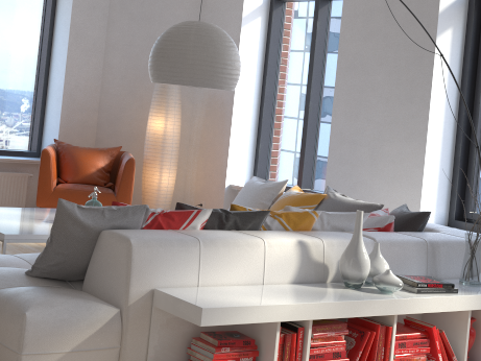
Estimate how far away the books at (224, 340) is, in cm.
431.2
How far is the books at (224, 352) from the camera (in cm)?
431.3
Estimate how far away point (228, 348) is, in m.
4.303
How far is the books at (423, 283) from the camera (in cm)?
494.9
